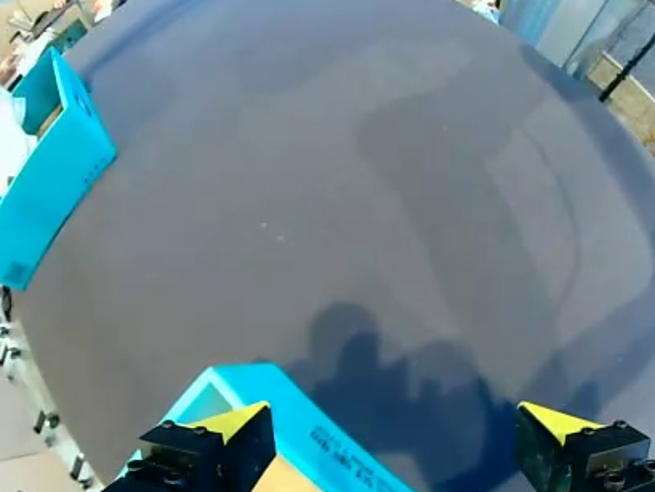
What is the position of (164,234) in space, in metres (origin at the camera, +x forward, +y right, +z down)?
(0.403, -0.213, -0.019)

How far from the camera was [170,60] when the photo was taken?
520mm

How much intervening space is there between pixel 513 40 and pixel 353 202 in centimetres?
43.6

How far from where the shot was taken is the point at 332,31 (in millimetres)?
489

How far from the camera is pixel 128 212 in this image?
1.386 feet

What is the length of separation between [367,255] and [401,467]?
23.1 cm

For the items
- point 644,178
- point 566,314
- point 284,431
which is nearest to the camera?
point 284,431

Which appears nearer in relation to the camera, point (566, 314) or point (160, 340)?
point (566, 314)

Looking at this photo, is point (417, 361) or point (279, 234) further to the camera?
point (279, 234)

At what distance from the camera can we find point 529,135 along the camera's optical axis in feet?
1.29

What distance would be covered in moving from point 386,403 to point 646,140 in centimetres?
204.4

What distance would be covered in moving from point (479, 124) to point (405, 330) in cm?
29.1

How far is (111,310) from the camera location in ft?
1.26

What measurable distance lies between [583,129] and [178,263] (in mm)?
602

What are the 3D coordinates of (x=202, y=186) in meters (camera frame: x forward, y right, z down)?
(0.416, -0.164, -0.078)

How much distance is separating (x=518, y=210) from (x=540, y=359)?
0.593 ft

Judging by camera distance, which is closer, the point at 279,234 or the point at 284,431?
the point at 284,431

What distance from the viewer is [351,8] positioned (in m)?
0.51

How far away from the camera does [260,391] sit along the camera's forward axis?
0.793 feet

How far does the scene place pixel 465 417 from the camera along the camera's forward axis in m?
0.30

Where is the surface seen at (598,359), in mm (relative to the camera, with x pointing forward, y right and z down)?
(293, 319, 133)

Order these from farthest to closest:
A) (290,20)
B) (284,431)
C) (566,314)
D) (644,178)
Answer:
(290,20) > (644,178) > (566,314) > (284,431)

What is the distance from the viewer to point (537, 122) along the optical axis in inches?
15.68
